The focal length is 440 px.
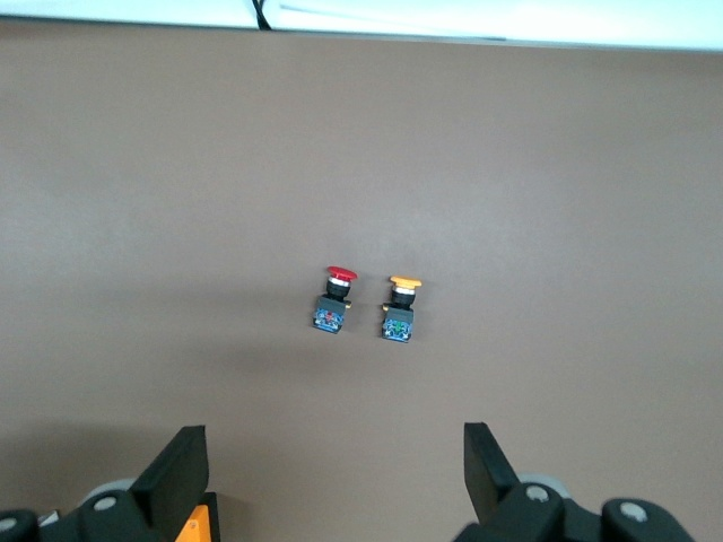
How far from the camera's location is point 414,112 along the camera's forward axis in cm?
55.0

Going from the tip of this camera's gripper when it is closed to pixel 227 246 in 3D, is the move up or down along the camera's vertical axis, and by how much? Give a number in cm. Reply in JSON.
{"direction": "up", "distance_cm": 9.3}

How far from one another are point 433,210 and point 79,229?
0.455m

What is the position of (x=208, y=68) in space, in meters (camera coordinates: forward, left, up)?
(0.552, 0.198, 0.260)

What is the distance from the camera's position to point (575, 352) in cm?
55.5

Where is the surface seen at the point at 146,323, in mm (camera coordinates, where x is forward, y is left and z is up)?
(561, 281, -65)

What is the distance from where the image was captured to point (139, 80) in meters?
0.554

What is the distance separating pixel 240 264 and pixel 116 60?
30.6 cm

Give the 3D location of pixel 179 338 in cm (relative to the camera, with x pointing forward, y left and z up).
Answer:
(56.1, 23.8, -8.4)

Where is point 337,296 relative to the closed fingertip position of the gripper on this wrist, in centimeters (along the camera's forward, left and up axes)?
(37.3, 2.2, 3.1)

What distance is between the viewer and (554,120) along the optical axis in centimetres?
54.7

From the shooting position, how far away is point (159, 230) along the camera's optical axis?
0.558 meters

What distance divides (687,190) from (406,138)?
0.362 meters

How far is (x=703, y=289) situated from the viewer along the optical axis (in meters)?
0.551

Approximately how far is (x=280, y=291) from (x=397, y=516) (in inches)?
12.93

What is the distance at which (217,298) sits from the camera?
0.559 metres

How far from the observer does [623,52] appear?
0.544m

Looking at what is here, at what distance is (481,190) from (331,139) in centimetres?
20.0

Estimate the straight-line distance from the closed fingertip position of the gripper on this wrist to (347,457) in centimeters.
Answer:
43.7

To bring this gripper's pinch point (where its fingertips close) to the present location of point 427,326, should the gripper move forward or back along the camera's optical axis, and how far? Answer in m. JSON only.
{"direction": "forward", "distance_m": 0.393}

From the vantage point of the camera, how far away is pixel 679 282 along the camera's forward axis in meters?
0.551

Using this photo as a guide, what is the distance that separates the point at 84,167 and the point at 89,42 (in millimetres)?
160

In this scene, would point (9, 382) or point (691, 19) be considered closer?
point (691, 19)
